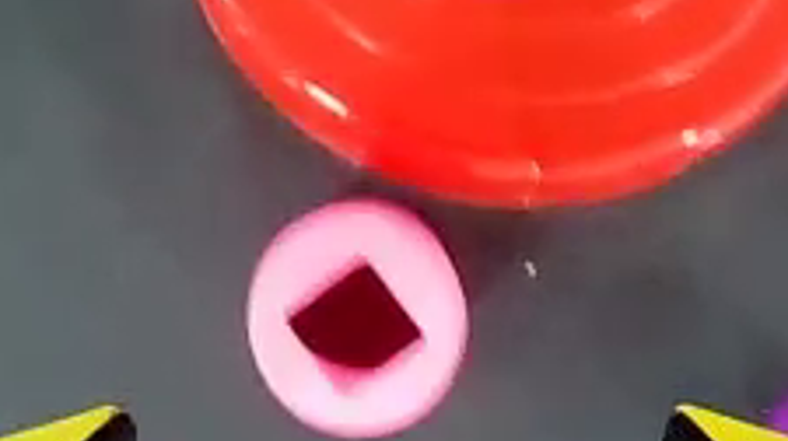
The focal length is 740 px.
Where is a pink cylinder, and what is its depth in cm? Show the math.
Position in the image: (358, 292)
Edges: (357, 201), (357, 435)
Span in the image = 435 - 201 = 234 px
True span ≈ 3.8 cm
Distance from the camera = focal length * true span / span in the image = 740 * 3.8 / 234 = 12.0 cm
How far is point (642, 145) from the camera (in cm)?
14.8
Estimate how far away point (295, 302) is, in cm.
11.4
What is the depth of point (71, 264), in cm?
16.3
